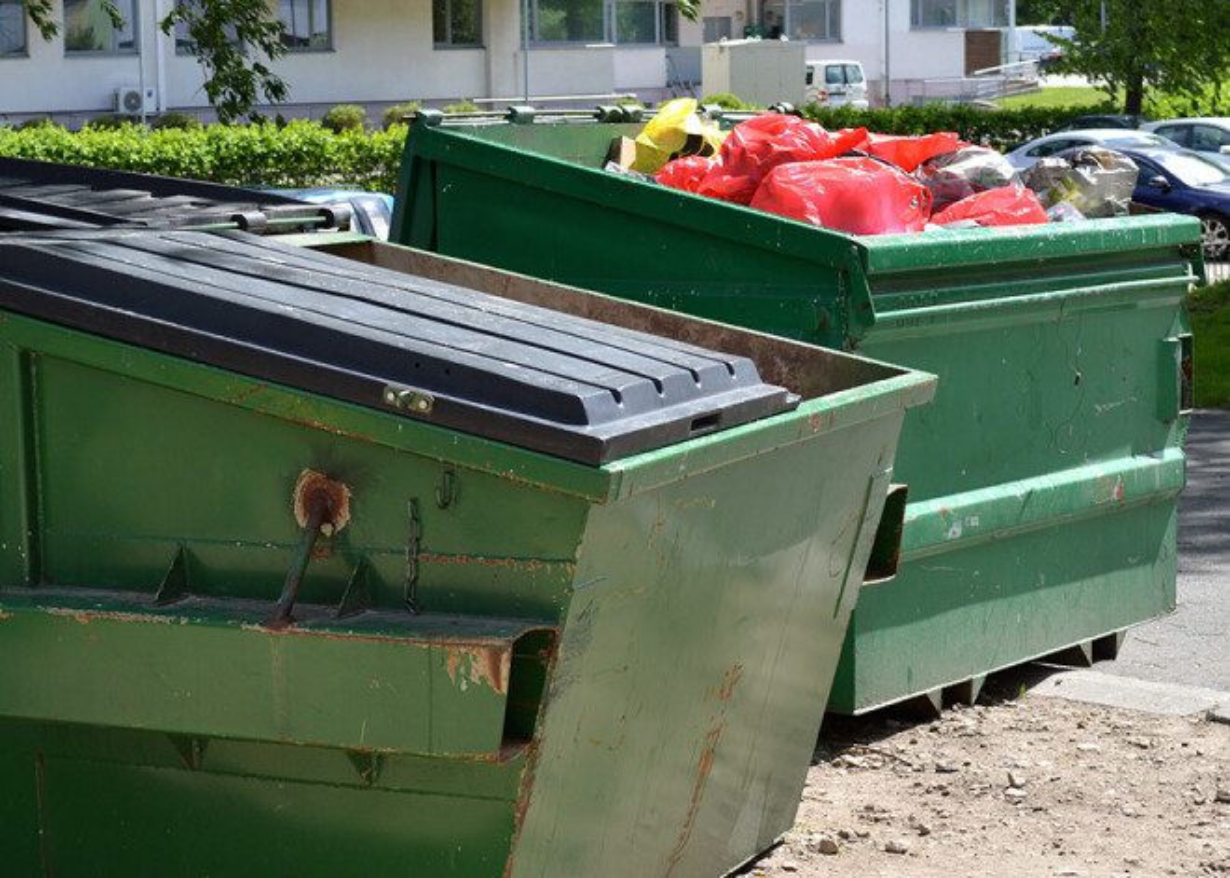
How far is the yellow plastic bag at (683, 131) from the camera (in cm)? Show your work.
Edge pixels: (632, 164), (725, 135)
Physical size ~ 33.7 cm
Size in the image = sqrt((725 - 632)**2 + (164 - 135)**2) = 97 px
Focal length ~ 1810 px
Depth = focal length * physical size / size in the image = 1810 * 33.7 / 97 = 628.8 cm
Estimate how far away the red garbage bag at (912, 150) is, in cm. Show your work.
Edge pixels: (862, 148), (961, 145)
Physical size ~ 32.9 cm
Size in the image = sqrt((961 - 862)**2 + (148 - 145)**2) = 99 px
Depth = focal length * physical size / size in the image = 1810 * 32.9 / 99 = 601.5 cm
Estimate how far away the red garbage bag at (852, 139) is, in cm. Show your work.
Edge pixels: (833, 148), (868, 132)
Physical size ~ 12.7 cm
Size in the image = sqrt((868 - 833)**2 + (148 - 132)**2) = 38 px
Depth = focal length * physical size / size in the image = 1810 * 12.7 / 38 = 604.9 cm
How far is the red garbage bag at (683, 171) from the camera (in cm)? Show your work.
Edge pixels: (653, 174), (707, 174)
Physical size ~ 17.3 cm
Size in the image = 707 - 653 = 54 px
Depth = focal length * physical size / size in the image = 1810 * 17.3 / 54 = 579.9 cm
